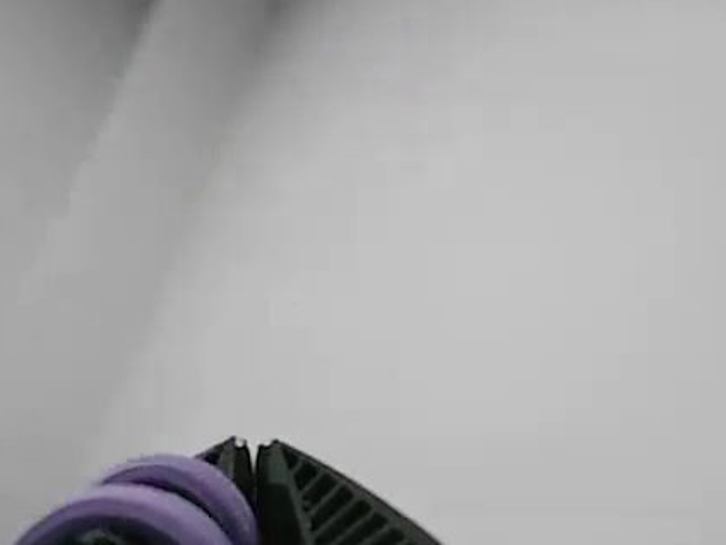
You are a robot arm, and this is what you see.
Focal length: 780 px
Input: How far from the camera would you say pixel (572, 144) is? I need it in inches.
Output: 37.9 in
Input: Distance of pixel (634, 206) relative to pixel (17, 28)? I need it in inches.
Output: 72.7 in
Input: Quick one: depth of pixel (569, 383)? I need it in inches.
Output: 30.5 in
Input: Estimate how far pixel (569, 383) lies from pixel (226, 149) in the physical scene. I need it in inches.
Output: 55.4 in
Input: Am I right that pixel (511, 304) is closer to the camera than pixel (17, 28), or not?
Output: yes
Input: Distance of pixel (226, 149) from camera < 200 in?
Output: yes
